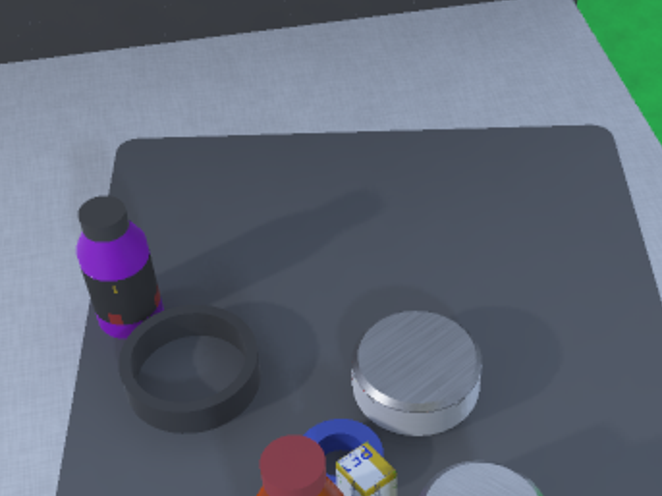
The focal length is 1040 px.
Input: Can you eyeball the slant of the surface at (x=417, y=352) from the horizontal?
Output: 0°.
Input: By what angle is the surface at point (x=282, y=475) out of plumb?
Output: 89°.
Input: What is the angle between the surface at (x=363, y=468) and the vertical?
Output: 90°.
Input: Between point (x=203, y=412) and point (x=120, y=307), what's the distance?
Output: 0.10 m.
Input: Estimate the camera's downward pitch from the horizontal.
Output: 45°.
